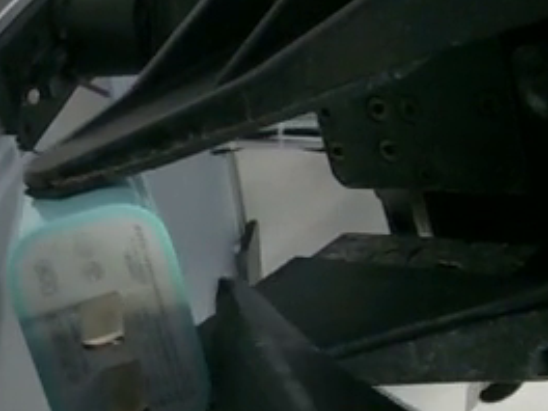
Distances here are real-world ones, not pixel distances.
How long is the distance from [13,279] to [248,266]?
87.8cm

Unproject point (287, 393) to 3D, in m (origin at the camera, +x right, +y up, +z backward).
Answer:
(0.001, -0.021, -0.092)

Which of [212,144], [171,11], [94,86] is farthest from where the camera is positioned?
[94,86]

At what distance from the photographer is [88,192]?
0.13 meters

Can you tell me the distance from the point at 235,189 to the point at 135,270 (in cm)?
85.8

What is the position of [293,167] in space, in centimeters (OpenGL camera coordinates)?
(2.1, 4.7, -100.6)

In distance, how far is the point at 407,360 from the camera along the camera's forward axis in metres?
0.15

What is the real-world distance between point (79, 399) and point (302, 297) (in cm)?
5.6

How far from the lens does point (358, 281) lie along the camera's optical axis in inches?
6.65

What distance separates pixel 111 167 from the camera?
0.13 meters

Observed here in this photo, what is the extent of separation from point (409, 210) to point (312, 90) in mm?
69

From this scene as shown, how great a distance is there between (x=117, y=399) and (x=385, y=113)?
0.09 m

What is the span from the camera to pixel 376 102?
17.9 cm

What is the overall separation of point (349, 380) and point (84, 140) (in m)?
0.06

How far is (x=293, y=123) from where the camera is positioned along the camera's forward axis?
2.850 feet

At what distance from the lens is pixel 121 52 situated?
1.661ft

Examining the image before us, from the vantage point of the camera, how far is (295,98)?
13.2cm

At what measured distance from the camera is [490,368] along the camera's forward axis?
0.15 meters

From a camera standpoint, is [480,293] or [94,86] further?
[94,86]

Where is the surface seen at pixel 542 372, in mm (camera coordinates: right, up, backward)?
(46, -29, -150)

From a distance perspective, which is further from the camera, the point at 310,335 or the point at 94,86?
the point at 94,86

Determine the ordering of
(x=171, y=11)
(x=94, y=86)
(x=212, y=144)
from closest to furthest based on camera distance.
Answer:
(x=212, y=144) → (x=171, y=11) → (x=94, y=86)
